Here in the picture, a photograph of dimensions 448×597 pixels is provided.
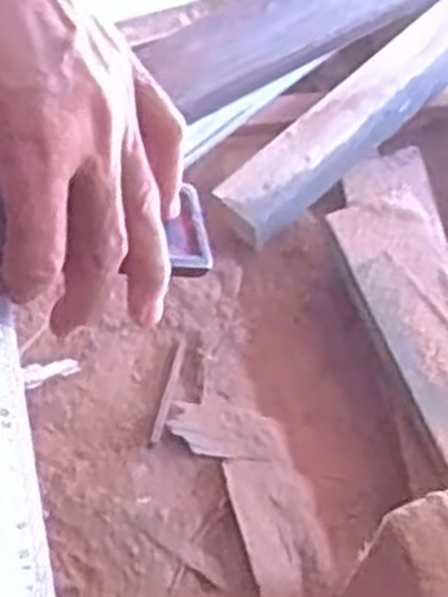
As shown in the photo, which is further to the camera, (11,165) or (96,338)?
(96,338)

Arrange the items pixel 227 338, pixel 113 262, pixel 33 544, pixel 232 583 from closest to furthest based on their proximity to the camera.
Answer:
pixel 33 544
pixel 113 262
pixel 232 583
pixel 227 338

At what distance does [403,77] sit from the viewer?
1.23 m

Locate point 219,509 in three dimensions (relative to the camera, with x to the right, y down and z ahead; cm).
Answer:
(-0.6, 23.2, 111.4)

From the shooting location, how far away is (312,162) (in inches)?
46.58

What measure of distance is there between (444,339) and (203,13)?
0.55 metres

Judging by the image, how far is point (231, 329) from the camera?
47.18 inches

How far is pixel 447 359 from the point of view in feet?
3.37

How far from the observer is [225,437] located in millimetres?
1131

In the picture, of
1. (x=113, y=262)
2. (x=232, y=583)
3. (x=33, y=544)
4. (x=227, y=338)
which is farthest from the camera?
(x=227, y=338)

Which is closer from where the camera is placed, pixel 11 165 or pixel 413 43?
pixel 11 165

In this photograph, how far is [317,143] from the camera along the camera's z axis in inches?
46.44

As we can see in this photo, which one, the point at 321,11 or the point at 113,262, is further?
the point at 321,11

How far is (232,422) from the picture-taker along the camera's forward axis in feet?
3.73

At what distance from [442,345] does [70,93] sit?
0.76 m

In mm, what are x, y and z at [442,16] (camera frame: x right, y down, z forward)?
(261, -339, 1213)

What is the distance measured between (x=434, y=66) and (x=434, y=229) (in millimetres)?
241

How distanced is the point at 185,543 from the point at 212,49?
58.3cm

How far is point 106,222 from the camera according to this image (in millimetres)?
357

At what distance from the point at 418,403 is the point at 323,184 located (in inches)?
11.91

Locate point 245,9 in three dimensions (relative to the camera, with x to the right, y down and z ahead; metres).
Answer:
(0.026, -0.358, 1.235)

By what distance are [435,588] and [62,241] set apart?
0.721 feet

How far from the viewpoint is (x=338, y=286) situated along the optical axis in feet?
3.85
